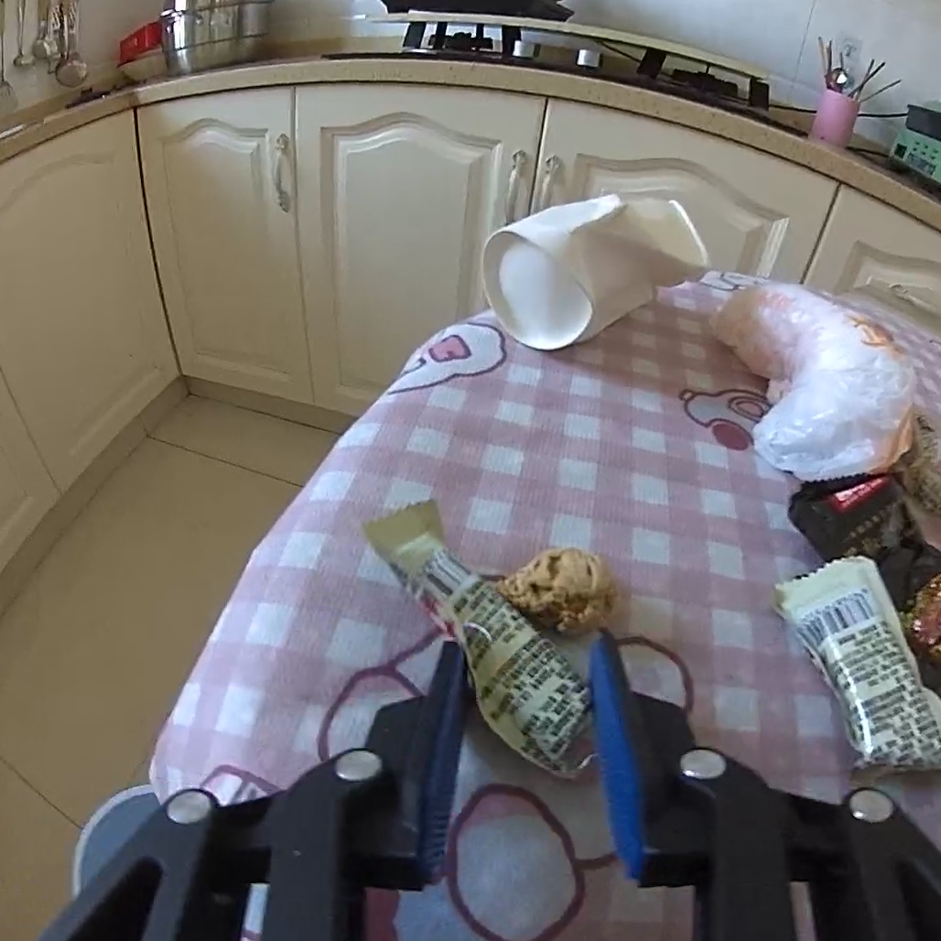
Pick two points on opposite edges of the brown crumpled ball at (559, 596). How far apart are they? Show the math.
Physical size: about 2.3 cm
Endpoints: (527, 616), (608, 568)
Size in the image = sqrt((608 - 527)^2 + (616 - 568)^2) = 94 px
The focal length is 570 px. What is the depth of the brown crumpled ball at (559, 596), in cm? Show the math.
Depth = focal length * physical size / size in the image = 570 * 2.3 / 94 = 13.9 cm
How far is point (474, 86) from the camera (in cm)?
61.2
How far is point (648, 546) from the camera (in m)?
0.165
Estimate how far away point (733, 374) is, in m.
0.240
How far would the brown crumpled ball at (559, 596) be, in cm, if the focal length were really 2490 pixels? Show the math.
Depth = focal length * physical size / size in the image = 2490 * 2.3 / 94 = 60.9 cm
